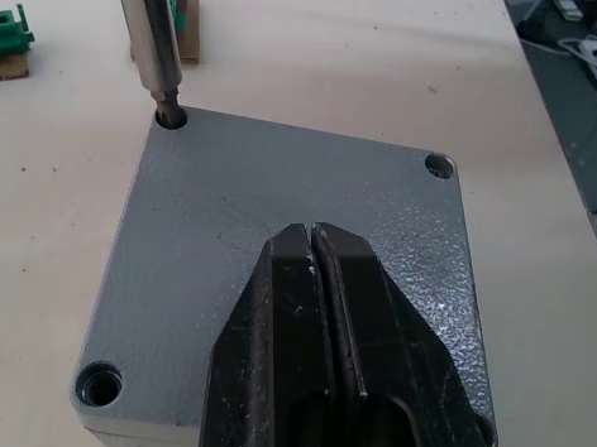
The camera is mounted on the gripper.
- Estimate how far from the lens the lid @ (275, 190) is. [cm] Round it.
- That's 11 cm.
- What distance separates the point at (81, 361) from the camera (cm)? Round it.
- About 9 cm.
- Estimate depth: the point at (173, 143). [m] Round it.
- Roughly 0.11 m from the viewpoint.
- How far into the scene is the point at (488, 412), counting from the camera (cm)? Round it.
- Roughly 9 cm from the viewpoint.
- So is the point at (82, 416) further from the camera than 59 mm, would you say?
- Yes
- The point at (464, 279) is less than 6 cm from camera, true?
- No
